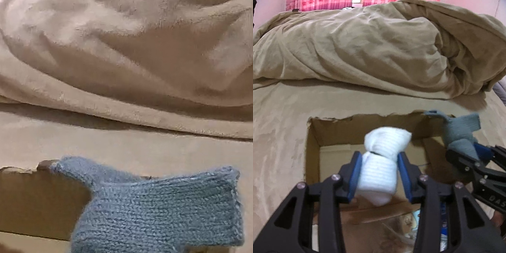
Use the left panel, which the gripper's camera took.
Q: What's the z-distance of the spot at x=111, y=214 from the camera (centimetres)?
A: About 10.9 centimetres.
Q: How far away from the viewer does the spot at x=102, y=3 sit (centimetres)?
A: About 27.6 centimetres.
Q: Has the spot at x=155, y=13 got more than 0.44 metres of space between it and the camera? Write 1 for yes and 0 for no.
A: 0
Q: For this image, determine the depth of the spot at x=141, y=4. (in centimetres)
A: About 25.0 centimetres.
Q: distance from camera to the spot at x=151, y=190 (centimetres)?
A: About 11.1 centimetres.
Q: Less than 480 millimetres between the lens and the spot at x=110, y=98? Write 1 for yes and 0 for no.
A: 1
